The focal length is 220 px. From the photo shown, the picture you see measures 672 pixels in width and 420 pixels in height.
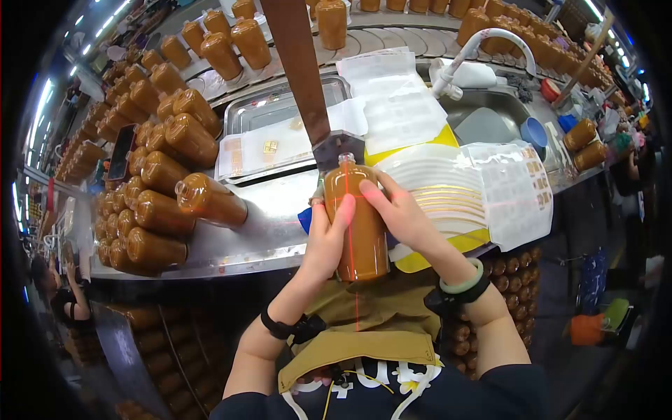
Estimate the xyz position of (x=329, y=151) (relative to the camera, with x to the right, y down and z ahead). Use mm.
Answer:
(-27, -99, 407)

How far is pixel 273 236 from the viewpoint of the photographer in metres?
0.441

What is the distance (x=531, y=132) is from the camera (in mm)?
458

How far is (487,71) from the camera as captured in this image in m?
0.459

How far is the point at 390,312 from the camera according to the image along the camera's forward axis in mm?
391

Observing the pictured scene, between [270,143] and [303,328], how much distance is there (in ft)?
1.347

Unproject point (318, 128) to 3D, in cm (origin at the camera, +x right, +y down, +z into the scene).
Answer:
(-4.0, -12.0, 33.3)

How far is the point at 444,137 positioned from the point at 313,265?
42.3 cm

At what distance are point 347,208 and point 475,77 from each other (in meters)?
0.570

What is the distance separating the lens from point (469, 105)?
76.4cm

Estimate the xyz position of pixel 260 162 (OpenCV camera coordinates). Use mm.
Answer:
(-196, -96, 477)

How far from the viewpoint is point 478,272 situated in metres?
0.262

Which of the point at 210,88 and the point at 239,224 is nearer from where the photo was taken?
the point at 239,224

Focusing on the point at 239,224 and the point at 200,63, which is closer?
the point at 239,224

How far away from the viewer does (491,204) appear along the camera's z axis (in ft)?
1.380

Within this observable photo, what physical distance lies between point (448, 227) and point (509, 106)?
0.793m

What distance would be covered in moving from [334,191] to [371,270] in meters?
0.127

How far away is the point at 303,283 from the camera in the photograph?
27.5cm

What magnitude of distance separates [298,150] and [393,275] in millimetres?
374

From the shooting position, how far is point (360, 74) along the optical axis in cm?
49.5
